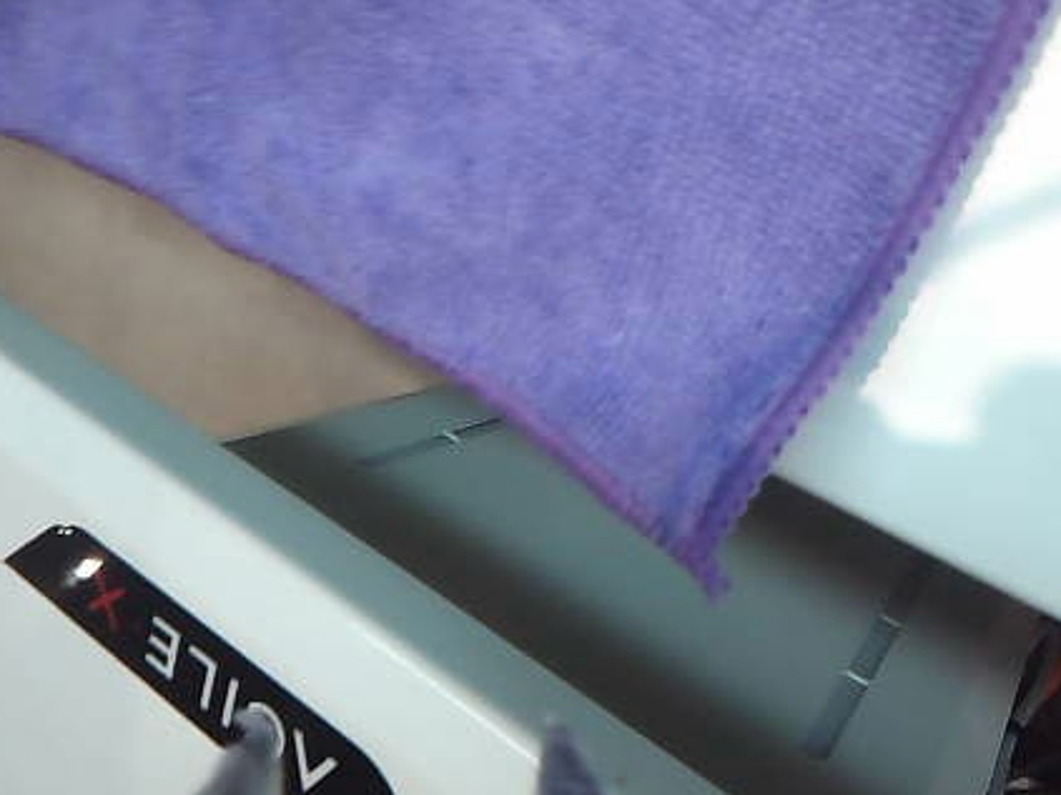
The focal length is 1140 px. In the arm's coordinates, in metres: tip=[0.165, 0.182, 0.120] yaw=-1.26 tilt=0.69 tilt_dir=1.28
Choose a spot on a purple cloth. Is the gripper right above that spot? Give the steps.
Purple cloth: pixel (583, 31)
Going straight down, the gripper lands at: (814, 461)
Gap right in the picture ≈ -0.040 m
Gap up in the picture ≈ 0.063 m
Picture right, in the arm's axes = (cos(yaw), sin(yaw)) = (cos(-1.26), sin(-1.26)) = (0.306, -0.952)
Picture up, in the arm's axes = (-sin(yaw), cos(yaw)) = (0.952, 0.306)
Move = gap right · picture right + gap up · picture up = -0.040 · (0.306, -0.952) + 0.063 · (0.952, 0.306) = (0.048, 0.057) m
New position = tip + move = (0.165, 0.182) + (0.048, 0.057) = (0.213, 0.239) m
Length of the move = √(0.048² + 0.057²) = 0.075 m
Lined up (within 0.02 m)? 0.075 ≥ 0.02, so no
